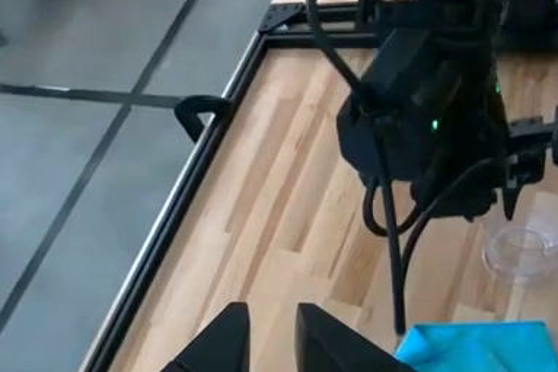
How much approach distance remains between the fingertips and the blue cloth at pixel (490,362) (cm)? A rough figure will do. 27 centimetres.
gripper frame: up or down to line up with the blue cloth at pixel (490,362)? Down.
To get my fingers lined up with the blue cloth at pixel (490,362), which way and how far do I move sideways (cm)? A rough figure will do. Right 22 centimetres.
